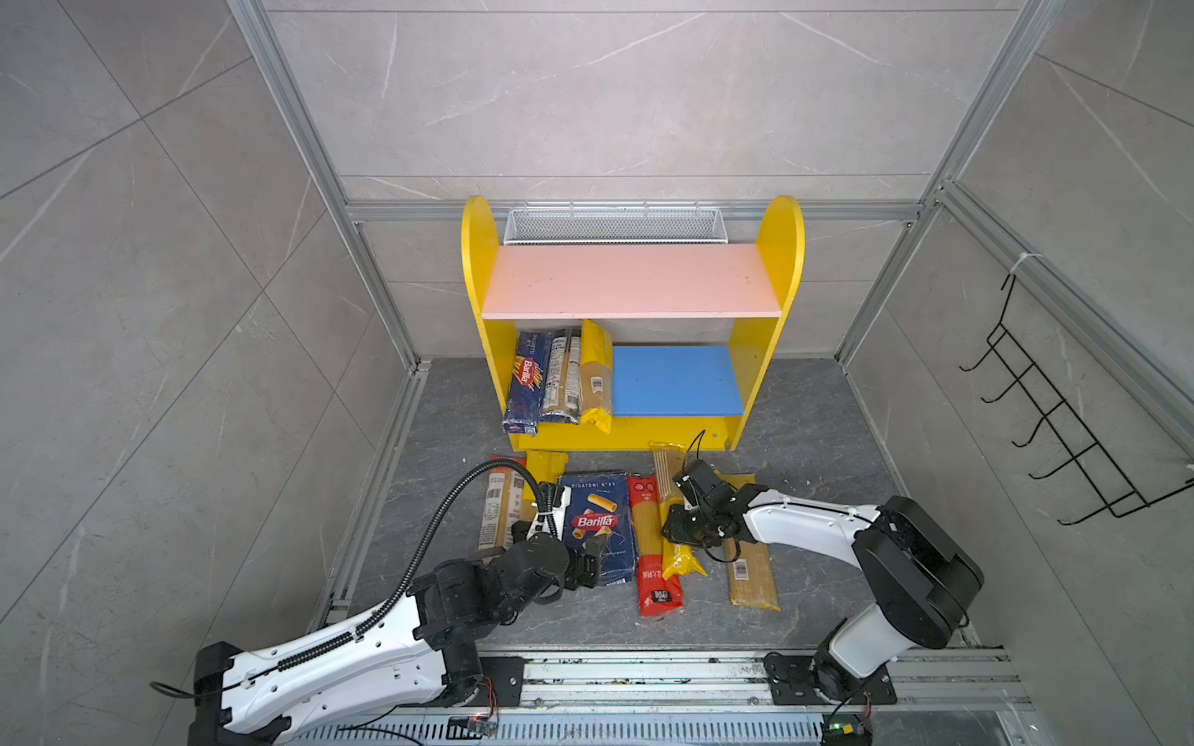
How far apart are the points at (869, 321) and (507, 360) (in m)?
0.897
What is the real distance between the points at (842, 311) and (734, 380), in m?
0.407
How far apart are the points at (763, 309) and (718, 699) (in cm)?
64.0
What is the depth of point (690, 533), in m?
0.802
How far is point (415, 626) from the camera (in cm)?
47.6
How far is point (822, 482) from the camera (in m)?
0.993
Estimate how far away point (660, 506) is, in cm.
92.6
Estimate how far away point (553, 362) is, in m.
0.985
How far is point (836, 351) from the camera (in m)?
1.263
